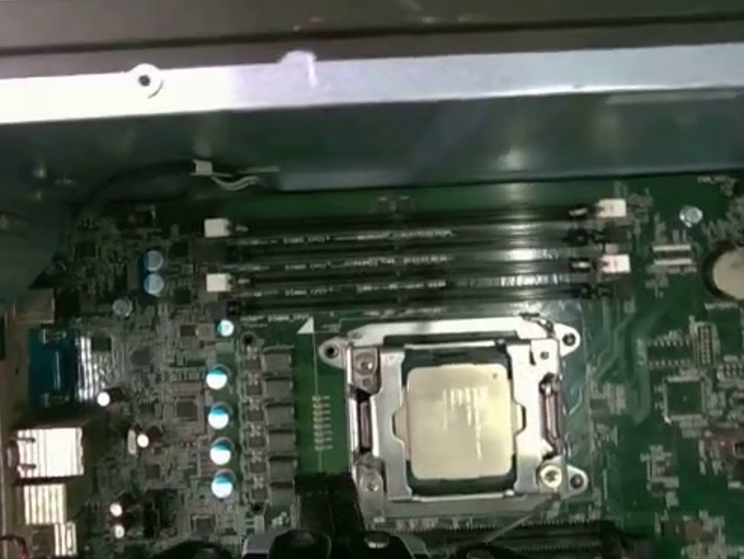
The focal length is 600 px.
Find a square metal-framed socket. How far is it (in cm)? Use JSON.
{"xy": [455, 398], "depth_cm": 22.7}
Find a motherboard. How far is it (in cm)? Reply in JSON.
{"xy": [531, 364], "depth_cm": 22.9}
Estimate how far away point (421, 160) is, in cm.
19.6
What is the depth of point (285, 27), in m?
0.088
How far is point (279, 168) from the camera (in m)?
0.201
